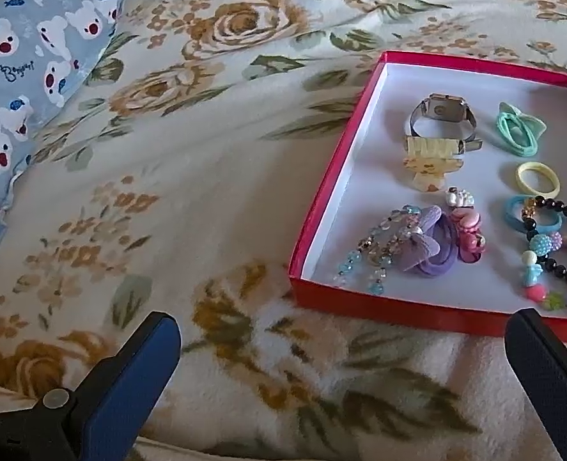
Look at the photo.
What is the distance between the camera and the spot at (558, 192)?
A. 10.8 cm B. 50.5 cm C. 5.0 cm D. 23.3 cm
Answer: D
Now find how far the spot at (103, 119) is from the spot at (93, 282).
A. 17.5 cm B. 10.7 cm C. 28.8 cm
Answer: C
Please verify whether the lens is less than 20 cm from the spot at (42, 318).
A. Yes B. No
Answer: B
